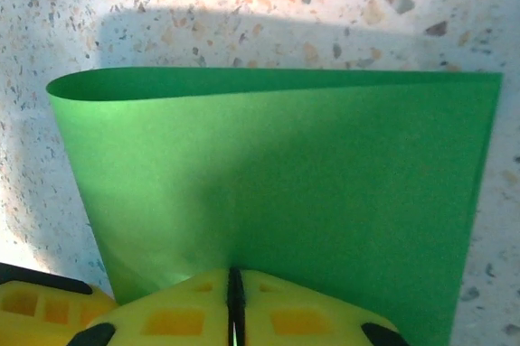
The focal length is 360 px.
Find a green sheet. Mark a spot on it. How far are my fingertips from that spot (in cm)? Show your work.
Where the fingertips would meet: pixel (237, 285), depth ≈ 9.3 cm
Green sheet: pixel (330, 182), depth ≈ 6.7 cm
Ahead = object depth - fingertip depth = 6.7 - 9.3 = -2.6 cm
Right of the fingertips ≈ 1.7 cm
Down from the fingertips ≈ -2.9 cm
Distance = √(ahead² + right² + down²) = √((-2.6)² + 1.7² + (-2.9)²) = 4.2 cm
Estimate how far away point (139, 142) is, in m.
0.083
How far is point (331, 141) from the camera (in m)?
0.064
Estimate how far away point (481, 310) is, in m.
0.063
